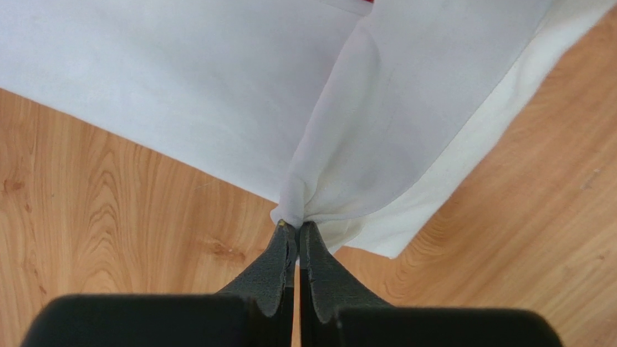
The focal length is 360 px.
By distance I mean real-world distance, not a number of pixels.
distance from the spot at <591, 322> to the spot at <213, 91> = 27.1 centimeters
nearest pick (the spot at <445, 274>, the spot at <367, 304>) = the spot at <367, 304>
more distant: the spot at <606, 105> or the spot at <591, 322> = the spot at <591, 322>
